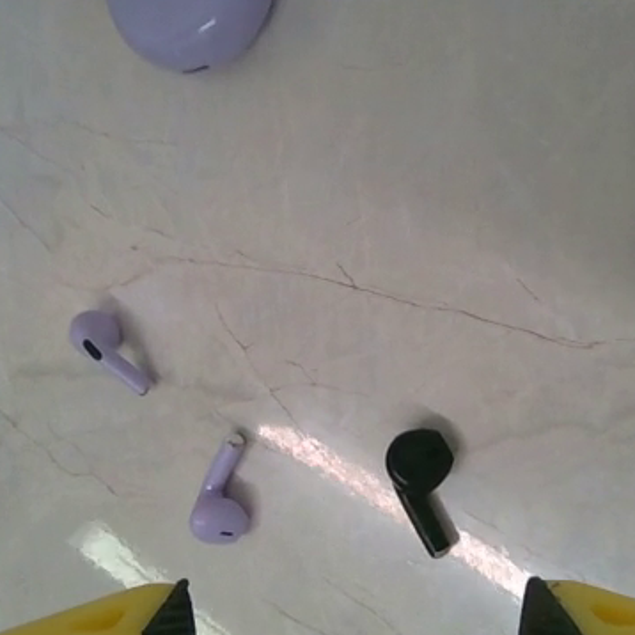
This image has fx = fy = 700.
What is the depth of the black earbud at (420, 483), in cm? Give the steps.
Physical span ≈ 3.0 cm
Opposite edges: (417, 428), (424, 546)
Apparent span = √((424 − 417)² + (546 − 428)²) = 118 px
Distance from the camera = focal length × physical span / apparent span = 700 × 3.0 / 118 = 17.8 cm
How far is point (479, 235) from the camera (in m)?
0.163
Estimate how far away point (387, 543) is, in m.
0.186
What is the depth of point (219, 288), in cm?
20.1
